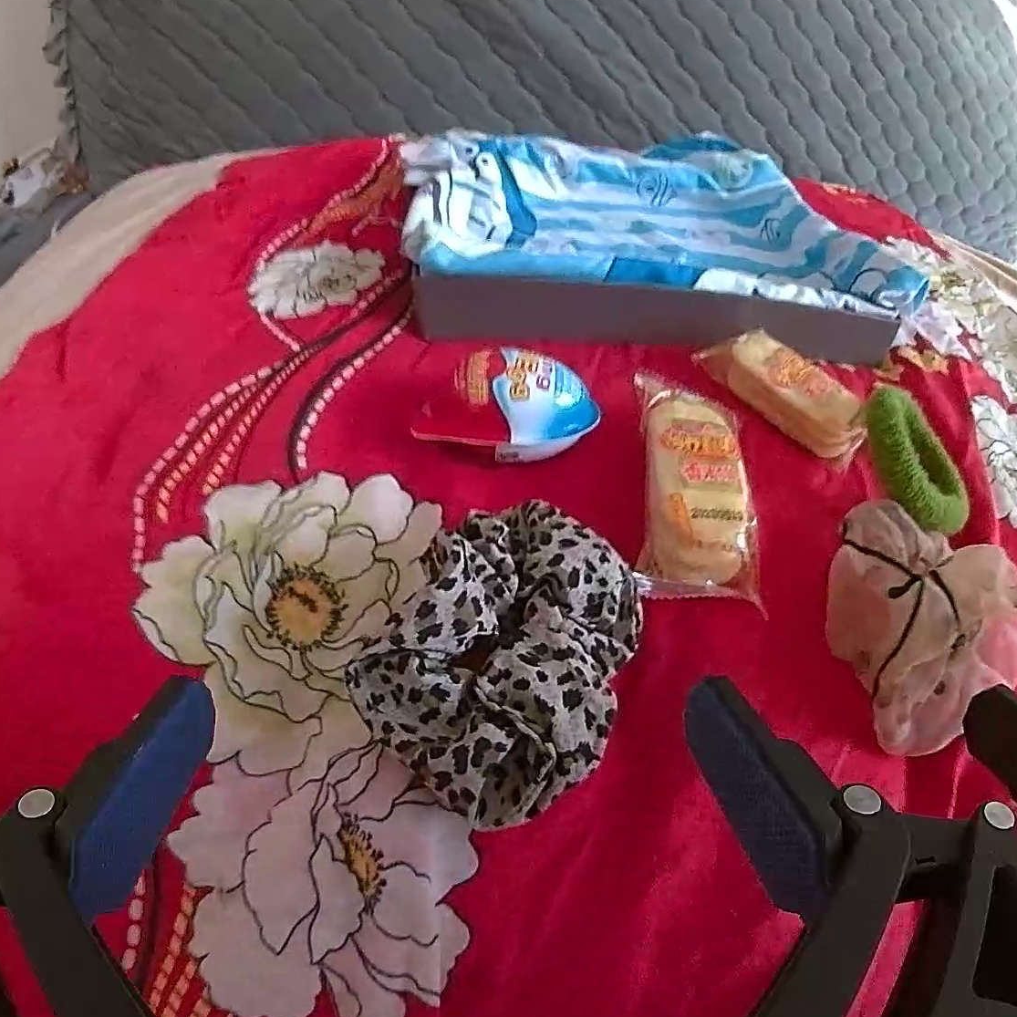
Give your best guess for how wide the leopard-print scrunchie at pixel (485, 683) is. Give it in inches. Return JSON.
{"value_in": 2.6}

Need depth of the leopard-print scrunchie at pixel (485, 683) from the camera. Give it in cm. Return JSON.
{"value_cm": 15.3}

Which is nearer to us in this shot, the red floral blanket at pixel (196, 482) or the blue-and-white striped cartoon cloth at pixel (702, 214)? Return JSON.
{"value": "red floral blanket"}

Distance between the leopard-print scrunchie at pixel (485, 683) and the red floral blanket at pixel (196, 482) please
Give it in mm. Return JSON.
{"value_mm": 154}

